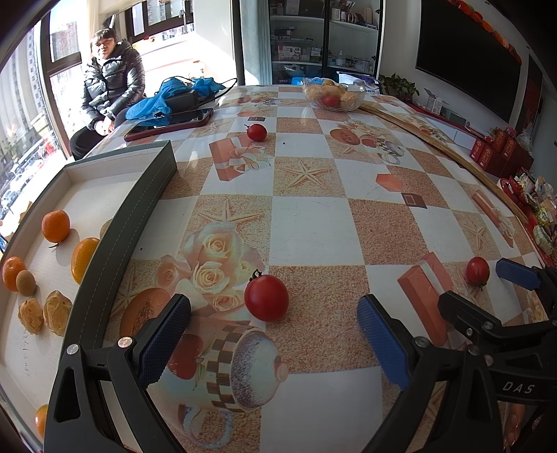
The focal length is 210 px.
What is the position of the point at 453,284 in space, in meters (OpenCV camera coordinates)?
(0.137, 0.035, 0.117)

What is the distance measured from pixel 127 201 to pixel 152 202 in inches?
1.47

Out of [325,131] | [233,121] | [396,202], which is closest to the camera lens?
[396,202]

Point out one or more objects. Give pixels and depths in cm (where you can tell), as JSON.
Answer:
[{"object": "seated person", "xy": [107, 87]}, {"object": "brown fruit", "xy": [25, 283]}, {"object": "phone", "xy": [171, 124], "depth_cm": 28.7}, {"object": "shallow box", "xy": [139, 194], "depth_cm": 14.1}]

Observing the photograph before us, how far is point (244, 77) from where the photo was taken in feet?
3.810

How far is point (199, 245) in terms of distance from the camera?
0.142 m

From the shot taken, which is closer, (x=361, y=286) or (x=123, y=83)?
(x=361, y=286)

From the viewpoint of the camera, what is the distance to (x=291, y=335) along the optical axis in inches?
4.13

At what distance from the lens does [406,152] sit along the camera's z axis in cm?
23.9

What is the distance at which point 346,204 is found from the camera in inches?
6.59

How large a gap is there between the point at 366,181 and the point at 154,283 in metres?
0.200

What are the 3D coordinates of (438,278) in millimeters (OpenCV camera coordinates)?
(122, 30, 122)

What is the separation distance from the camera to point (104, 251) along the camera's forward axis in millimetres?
104

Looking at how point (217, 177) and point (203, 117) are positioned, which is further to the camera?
point (203, 117)

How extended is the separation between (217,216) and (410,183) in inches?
7.80

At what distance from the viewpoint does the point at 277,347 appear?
0.330 feet

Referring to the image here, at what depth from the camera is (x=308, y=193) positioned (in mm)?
176

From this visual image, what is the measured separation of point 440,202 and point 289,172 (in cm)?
16.6
